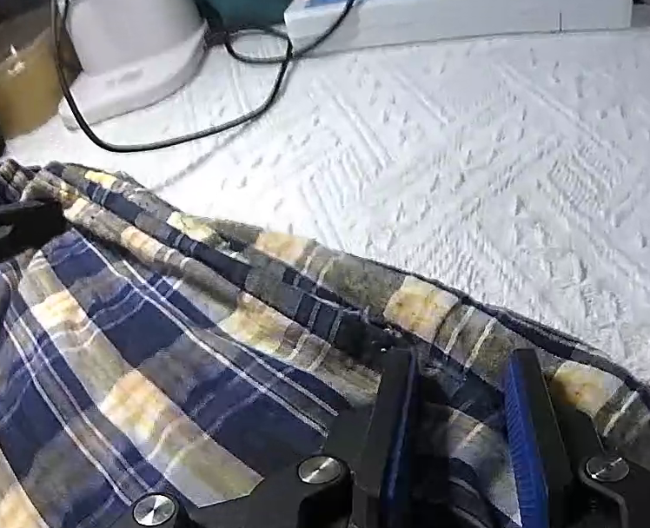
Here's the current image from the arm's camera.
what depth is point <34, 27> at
0.329 m from the camera.
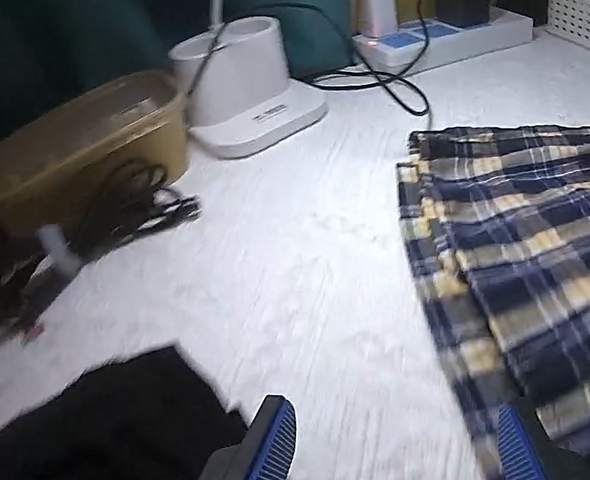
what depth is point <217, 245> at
0.270 m from the camera.
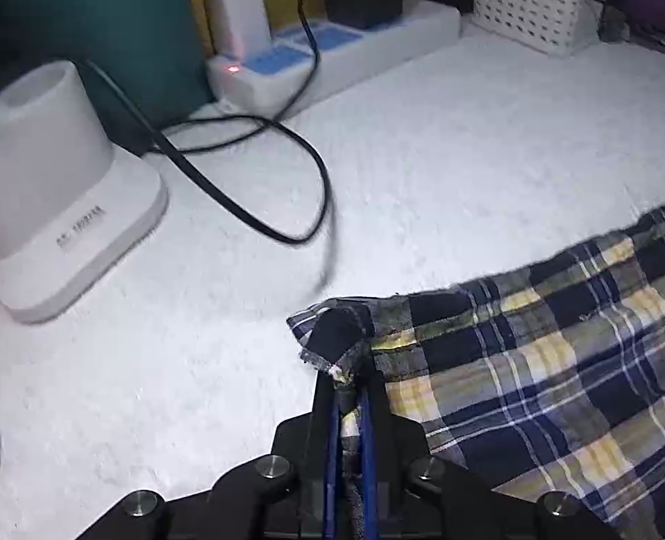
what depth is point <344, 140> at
0.222 m from the camera.
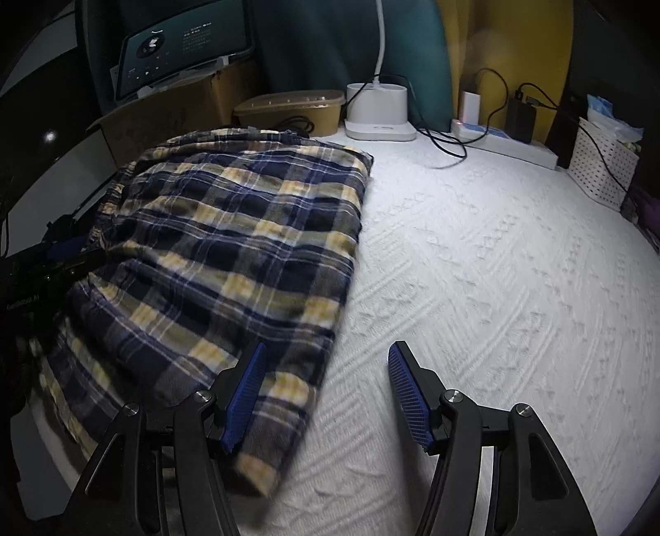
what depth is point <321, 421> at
0.109 m from the camera.
